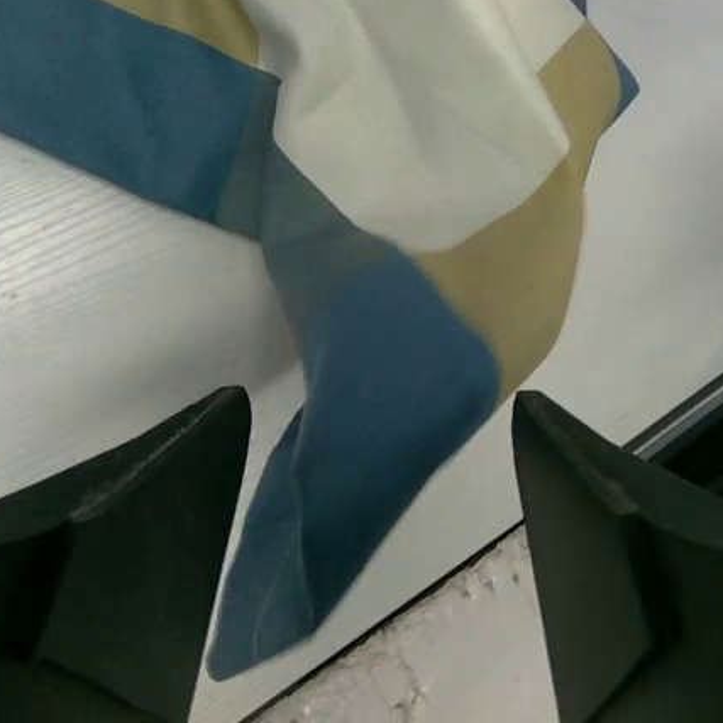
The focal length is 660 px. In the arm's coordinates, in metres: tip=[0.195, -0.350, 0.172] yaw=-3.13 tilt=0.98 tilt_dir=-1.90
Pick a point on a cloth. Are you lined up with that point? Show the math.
Cloth: pixel (226, 29)
Going straight down, the gripper lands at: (238, 371)
Offset right in the picture ≈ -0.009 m
Offset up in the picture ≈ 0.142 m
Picture right, in the arm's axes = (cos(yaw), sin(yaw)) = (cos(-3.13), sin(-3.13)) = (-1.000, -0.012)
Picture up, in the arm's axes = (-sin(yaw), cos(yaw)) = (0.012, -1.000)
Move = offset right × picture right + offset up × picture up = -0.009 × (-1.000, -0.012) + 0.142 × (0.012, -1.000) = (0.011, -0.142) m
New position = tip + move = (0.195, -0.350) + (0.011, -0.142) = (0.206, -0.492) m
Length of the move = √(0.011² + (-0.142)²) = 0.142 m
Lined up (within 0.02 m)? 0.142 ≥ 0.02, so no
